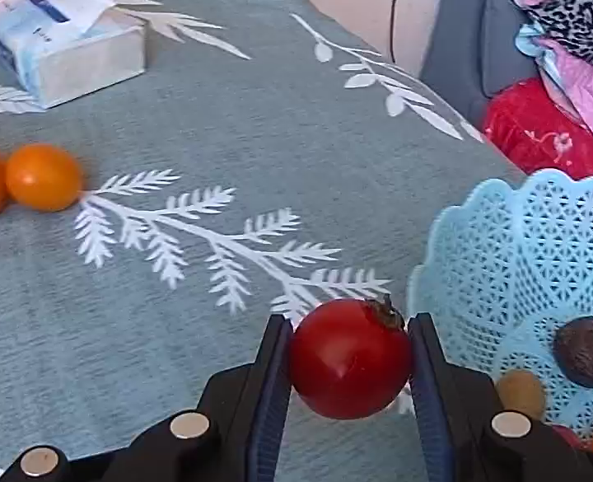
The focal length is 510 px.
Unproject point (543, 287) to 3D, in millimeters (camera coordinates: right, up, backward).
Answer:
(139, -28, -263)

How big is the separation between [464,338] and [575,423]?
73 millimetres

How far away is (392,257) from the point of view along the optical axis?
11.15 inches

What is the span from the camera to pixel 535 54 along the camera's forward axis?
1306mm

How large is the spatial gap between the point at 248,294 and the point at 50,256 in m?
0.105

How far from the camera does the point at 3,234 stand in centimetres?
24.5

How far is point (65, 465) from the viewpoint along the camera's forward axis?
0.235 ft

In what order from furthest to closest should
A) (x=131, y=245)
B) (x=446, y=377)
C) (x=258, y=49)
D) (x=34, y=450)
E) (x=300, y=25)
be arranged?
1. (x=300, y=25)
2. (x=258, y=49)
3. (x=131, y=245)
4. (x=446, y=377)
5. (x=34, y=450)

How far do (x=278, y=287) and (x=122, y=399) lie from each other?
9.8cm

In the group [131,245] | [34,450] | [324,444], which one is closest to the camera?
[34,450]

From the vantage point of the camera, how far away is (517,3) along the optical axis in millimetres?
1291

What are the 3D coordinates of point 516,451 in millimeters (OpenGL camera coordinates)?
(34, -34, -70)

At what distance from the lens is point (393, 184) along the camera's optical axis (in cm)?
32.4

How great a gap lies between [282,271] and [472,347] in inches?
4.10

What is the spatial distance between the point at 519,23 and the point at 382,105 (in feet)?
3.991

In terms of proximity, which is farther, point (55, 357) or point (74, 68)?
point (74, 68)

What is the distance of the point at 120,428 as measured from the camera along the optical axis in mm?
189

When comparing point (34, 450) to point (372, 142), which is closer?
point (34, 450)

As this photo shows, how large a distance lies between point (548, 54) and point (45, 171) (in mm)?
1416

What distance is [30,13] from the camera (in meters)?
0.325

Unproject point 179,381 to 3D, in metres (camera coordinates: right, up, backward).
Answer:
(-0.051, -0.061, -0.210)

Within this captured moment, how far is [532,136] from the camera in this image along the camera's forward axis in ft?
4.325

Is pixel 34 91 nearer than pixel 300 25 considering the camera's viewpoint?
Yes
